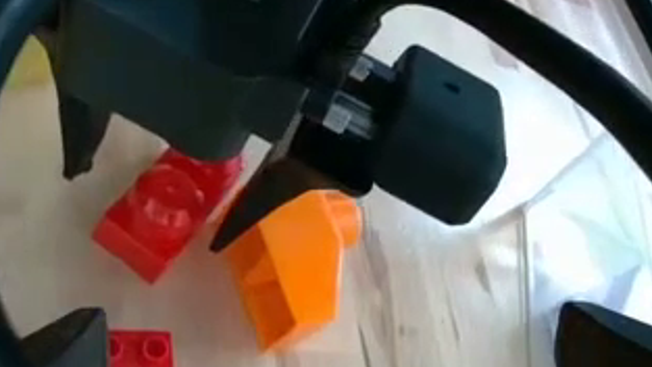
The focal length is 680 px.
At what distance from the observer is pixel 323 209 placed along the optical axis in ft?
0.943

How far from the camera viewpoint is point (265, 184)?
0.759ft

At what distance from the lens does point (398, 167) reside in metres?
0.198

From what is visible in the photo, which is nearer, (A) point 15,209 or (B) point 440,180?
(B) point 440,180

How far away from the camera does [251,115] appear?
145mm

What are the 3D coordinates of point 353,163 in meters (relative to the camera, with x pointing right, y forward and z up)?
(0.008, 0.211, 0.006)

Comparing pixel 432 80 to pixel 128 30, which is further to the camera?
pixel 432 80

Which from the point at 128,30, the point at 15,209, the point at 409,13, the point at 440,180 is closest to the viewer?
the point at 128,30

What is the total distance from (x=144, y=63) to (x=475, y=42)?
373 millimetres

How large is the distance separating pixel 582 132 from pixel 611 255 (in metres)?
0.104

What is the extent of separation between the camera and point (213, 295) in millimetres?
276

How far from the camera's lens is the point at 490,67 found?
0.471 m

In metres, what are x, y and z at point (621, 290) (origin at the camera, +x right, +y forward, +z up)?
(0.148, 0.347, -0.054)

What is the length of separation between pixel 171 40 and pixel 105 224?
13.7cm

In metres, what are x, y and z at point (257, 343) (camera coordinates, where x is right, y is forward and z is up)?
(-0.028, 0.274, -0.065)

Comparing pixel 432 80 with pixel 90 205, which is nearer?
pixel 432 80

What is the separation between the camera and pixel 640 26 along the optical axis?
627mm

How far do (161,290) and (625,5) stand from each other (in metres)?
0.542

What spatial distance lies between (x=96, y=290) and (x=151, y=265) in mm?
22

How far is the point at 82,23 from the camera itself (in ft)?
0.448

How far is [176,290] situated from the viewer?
269mm

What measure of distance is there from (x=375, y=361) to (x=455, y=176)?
5.15 inches

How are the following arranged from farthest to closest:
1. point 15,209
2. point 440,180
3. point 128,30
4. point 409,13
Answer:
1. point 409,13
2. point 15,209
3. point 440,180
4. point 128,30
